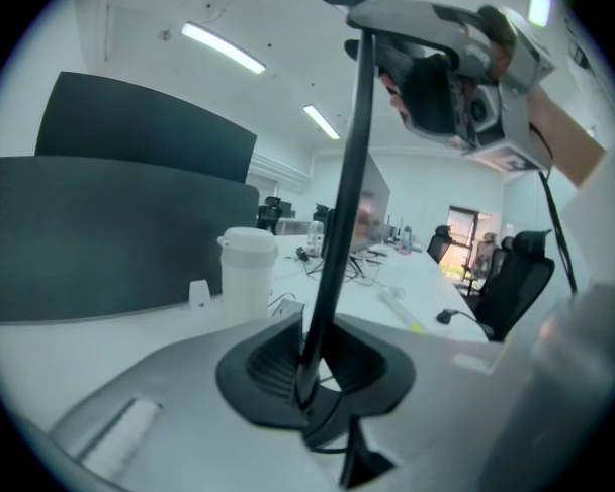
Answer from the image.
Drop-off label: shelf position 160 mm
camera distance: pixel (288, 130) less than pixel (392, 132)? Answer: no
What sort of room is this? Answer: An office or workspace
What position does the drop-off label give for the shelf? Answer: The label gives a shelf position of 160 mm.
Quick one: depth of the white bottle at (249, 270) (meters)? Answer: 0.19 meters
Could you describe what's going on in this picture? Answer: A fisheye view from a gripper looks across a bright room with long white tables, dark monitors and black chairs. A black rod stands upright between the gripper's dark ribbed jaws, and a hand at the upper right holds a grey and black device. A white lidded container stands on the table to the left.
I'd like to know which is nearer the camera: the thin black stem at (337, 220) or pixel (377, 151). Answer: the thin black stem at (337, 220)
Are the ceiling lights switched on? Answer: Yes, they are.
